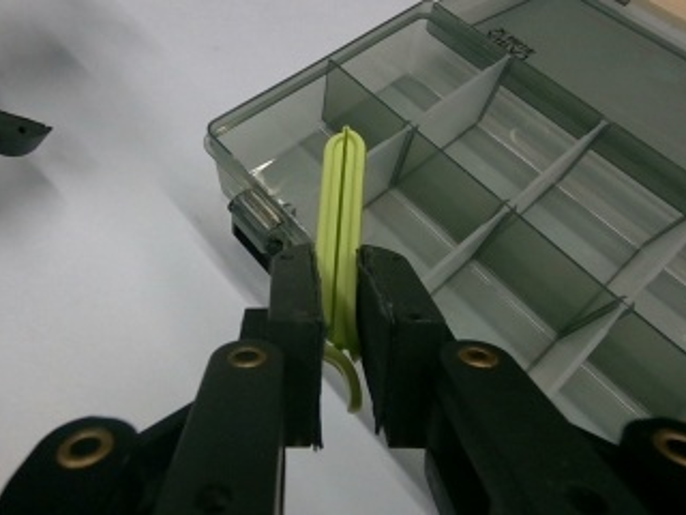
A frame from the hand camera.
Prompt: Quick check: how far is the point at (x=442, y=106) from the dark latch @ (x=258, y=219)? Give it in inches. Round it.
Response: 4

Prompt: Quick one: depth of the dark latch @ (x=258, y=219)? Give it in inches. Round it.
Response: 7

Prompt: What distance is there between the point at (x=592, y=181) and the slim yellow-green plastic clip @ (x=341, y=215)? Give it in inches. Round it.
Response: 6

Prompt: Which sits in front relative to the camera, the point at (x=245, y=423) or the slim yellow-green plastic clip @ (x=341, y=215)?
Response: point at (x=245, y=423)

